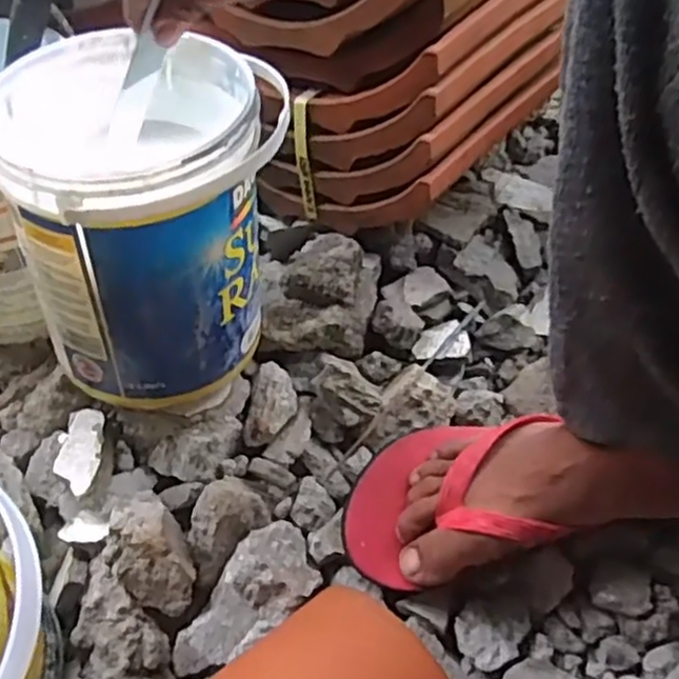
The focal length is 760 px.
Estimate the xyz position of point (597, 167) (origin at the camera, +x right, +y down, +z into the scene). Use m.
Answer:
(0.110, -0.074, 0.358)

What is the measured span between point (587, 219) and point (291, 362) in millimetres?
292

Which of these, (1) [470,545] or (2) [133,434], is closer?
(1) [470,545]

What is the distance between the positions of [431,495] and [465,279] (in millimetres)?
211

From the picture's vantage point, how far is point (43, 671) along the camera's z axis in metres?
0.463

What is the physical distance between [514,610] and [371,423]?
0.539ft

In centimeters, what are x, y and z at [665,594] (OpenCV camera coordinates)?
(22.0, 17.8, 55.0)

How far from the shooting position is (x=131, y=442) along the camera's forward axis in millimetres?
576

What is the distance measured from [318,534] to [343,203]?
26.6 cm

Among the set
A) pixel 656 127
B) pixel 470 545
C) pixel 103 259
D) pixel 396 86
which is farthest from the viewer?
pixel 396 86

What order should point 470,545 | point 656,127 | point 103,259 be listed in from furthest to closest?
point 470,545 → point 103,259 → point 656,127

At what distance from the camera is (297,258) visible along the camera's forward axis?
0.613 metres

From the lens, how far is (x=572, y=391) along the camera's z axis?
474mm

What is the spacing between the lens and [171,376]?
1.721 feet

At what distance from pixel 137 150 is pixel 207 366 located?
0.172m

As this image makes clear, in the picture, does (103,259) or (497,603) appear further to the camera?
(497,603)

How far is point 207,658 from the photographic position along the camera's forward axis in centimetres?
50.8

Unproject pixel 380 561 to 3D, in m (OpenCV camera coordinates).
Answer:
(0.025, 0.152, 0.514)

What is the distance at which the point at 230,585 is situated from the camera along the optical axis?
50.9cm

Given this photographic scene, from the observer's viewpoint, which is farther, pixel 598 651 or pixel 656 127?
pixel 598 651

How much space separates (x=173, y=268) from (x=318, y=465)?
198 millimetres

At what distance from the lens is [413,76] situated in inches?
20.72

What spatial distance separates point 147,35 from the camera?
42.0 cm
